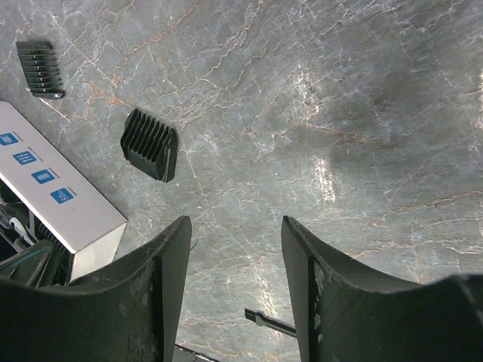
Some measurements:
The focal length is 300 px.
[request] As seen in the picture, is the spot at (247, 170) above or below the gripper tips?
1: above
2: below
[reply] 1
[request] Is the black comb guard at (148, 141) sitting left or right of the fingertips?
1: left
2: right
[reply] 1
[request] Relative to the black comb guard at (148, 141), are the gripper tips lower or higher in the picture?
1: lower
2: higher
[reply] 1
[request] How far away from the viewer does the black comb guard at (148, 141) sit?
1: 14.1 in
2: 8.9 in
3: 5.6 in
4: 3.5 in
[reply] 2
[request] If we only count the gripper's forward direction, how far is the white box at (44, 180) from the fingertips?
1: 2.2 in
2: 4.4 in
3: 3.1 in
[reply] 2
